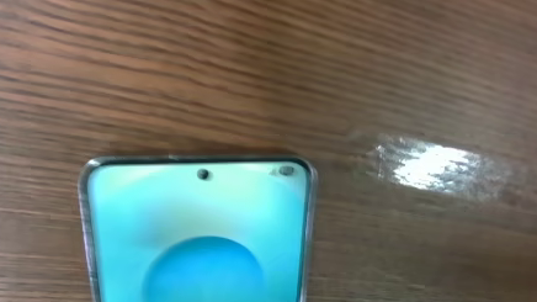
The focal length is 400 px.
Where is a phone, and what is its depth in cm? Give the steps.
Pixel: (197, 222)
Endpoints: (92, 287), (303, 287)
Size in the image = 303 − 92 = 211 px
Real size ≈ 7.1 cm
Distance = focal length × real size ÷ size in the image = 400 × 7.1 ÷ 211 = 13.5 cm
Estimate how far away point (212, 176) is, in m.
0.121
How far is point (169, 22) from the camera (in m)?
0.112
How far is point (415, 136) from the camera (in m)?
0.145
